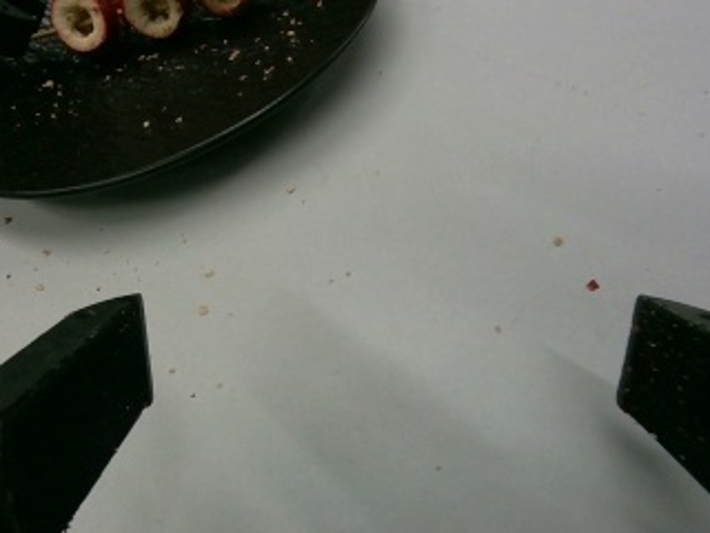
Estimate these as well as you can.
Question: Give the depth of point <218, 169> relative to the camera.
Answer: Somewhere near 17.7 cm.

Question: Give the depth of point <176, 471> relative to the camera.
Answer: Somewhere near 11.7 cm.

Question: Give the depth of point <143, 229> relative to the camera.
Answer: Somewhere near 16.8 cm.

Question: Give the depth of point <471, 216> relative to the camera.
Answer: Somewhere near 14.3 cm.

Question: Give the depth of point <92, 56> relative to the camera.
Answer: Somewhere near 22.6 cm.

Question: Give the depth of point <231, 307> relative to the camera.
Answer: Somewhere near 14.2 cm.

